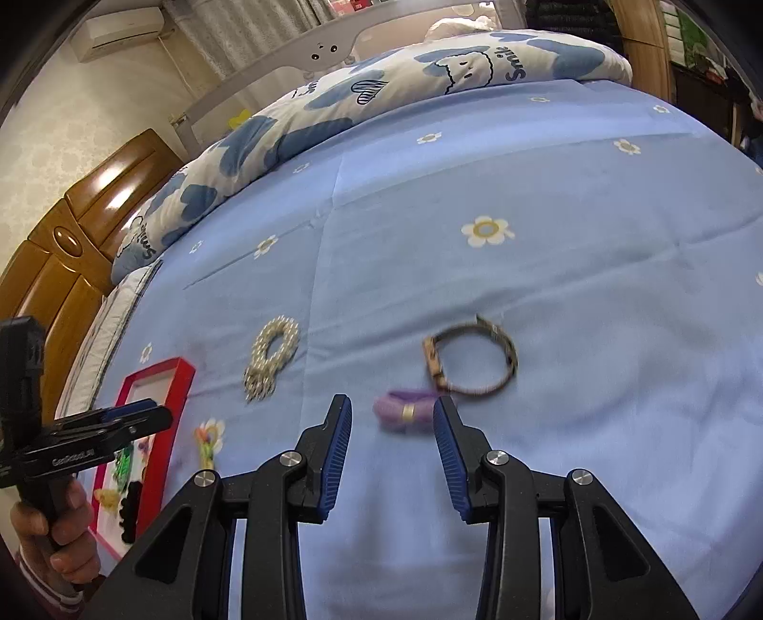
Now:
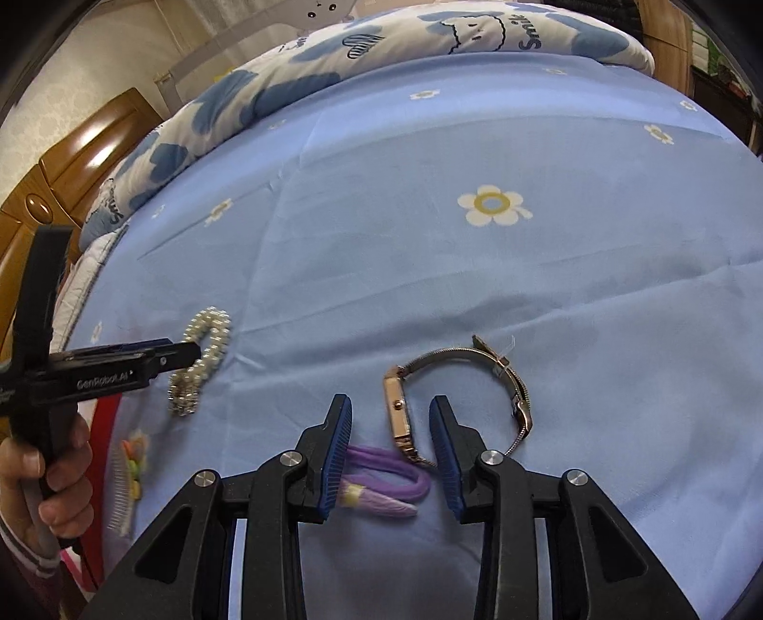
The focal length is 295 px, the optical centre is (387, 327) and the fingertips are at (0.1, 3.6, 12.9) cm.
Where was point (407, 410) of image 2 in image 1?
[437, 365]
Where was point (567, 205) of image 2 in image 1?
[541, 222]
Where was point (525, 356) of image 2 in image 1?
[512, 324]
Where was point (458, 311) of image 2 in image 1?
[467, 302]
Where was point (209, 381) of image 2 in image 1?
[283, 370]
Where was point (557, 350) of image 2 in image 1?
[536, 318]
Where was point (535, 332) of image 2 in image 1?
[519, 309]
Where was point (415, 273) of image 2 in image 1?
[435, 281]
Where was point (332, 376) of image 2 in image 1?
[384, 352]
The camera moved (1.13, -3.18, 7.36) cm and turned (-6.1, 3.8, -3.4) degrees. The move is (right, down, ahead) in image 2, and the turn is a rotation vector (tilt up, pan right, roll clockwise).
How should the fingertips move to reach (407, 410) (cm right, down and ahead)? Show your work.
In image 1: (437, 365)
Lens distortion: small
Without the rotation = (437, 365) rotated by (6.1, -3.8, 3.4) degrees = (415, 335)
Disparity in y = 335 - 410 = -75 px
Pixels from centre = 335 - 327 = 8 px
Depth = (focal length * move down - pixels from centre * move ahead) / disparity = (295 * (-3.18) - 8 * 7.36) / (-75) = (-938.1 - 58.88) / (-75) = -996.98 / (-75) = 13.3 cm
Right of the camera = (x - centre x) * depth / focal length = (407 - 387) * 13.3 / 295 = 0.9 cm
Down from the camera = (y - centre y) * depth / focal length = (410 - 327) * 13.3 / 295 = 3.7 cm
Offset = (right, down, depth) - fingertips = (0.9, 3.7, 13.3) - (0.1, 3.6, 12.9) = (0.8, 0.1, 0.4) cm
Is that point where the fingertips would close? yes
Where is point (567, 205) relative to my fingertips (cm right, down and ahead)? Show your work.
In image 1: (541, 222)
Lens distortion: too large to triangulate
Depth by eye ≈ 16.5 cm
Right of the camera ≈ 12.5 cm
Down from the camera ≈ -8.6 cm
Offset = (right, down, depth) - fingertips = (12.5, -8.6, 16.5) - (0.1, 3.6, 12.9) = (12.4, -12.2, 3.6) cm
Is that point where the fingertips would close? no
